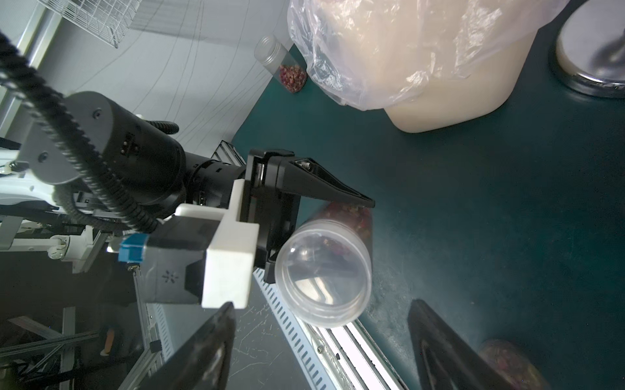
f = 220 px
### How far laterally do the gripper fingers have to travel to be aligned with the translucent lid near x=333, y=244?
Approximately 0.7 cm to the right.

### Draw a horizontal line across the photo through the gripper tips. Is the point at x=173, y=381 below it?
Yes.

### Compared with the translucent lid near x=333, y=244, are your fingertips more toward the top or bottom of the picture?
The fingertips are closer to the bottom edge than the translucent lid near x=333, y=244.

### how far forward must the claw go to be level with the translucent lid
4.1 cm more.

